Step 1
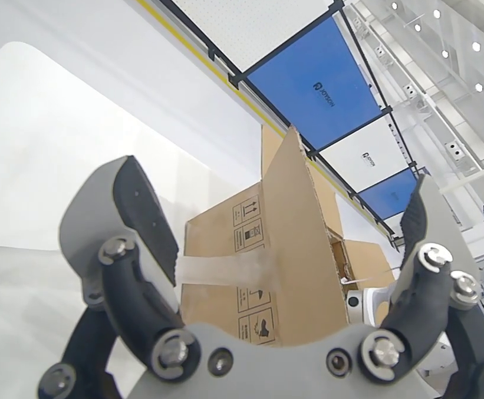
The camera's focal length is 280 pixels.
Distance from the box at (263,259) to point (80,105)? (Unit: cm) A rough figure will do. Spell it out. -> Thirty-five centimetres
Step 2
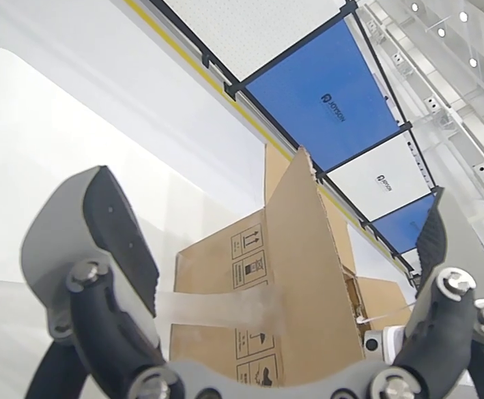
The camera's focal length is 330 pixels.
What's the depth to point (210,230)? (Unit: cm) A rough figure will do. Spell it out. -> Fifty-nine centimetres
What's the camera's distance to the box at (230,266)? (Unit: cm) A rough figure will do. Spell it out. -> Thirty-nine centimetres
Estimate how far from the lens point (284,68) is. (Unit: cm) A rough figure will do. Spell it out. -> Two hundred forty-seven centimetres
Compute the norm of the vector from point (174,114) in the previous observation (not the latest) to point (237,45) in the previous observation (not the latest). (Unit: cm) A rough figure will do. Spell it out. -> One hundred six centimetres
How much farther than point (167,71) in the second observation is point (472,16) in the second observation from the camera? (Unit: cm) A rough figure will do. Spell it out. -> Five hundred eighty-five centimetres
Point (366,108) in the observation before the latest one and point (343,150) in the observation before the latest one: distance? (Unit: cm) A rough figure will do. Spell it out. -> Sixty-seven centimetres
